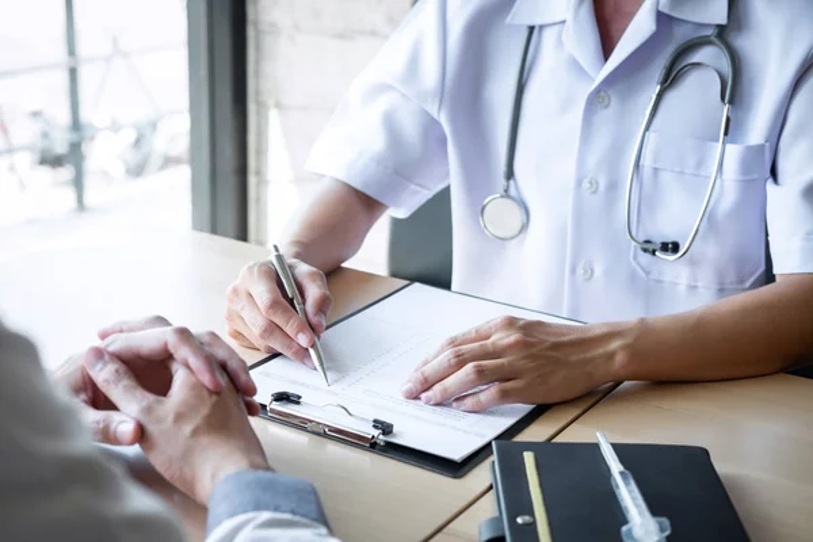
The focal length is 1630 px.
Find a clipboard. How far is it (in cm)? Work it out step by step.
Location: (377, 426)
Opposite edges: (260, 404), (518, 434)
Apparent size = sqrt((518 - 260)^2 + (434 - 404)^2) = 260 px
Physical size: about 19.6 cm
Depth = focal length * physical size / apparent size = 1630 * 19.6 / 260 = 122.9 cm
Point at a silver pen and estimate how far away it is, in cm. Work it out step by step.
Location: (298, 308)
Opposite edges: (274, 245), (328, 385)
Apparent size = sqrt((328 - 274)^2 + (385 - 245)^2) = 150 px
Physical size: about 13.0 cm
Depth = focal length * physical size / apparent size = 1630 * 13.0 / 150 = 141.3 cm
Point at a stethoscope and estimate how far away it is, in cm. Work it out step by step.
Location: (512, 206)
Opposite edges: (483, 225), (732, 87)
Apparent size = sqrt((732 - 483)^2 + (225 - 87)^2) = 285 px
Physical size: about 29.0 cm
Depth = focal length * physical size / apparent size = 1630 * 29.0 / 285 = 165.9 cm
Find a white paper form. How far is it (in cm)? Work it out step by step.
Location: (389, 363)
Opposite edges: (251, 371), (571, 323)
Apparent size = sqrt((571 - 251)^2 + (371 - 323)^2) = 324 px
Physical size: about 26.5 cm
Depth = focal length * physical size / apparent size = 1630 * 26.5 / 324 = 133.3 cm
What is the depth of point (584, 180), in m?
1.59
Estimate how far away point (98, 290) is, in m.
1.51
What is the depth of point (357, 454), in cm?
121.9
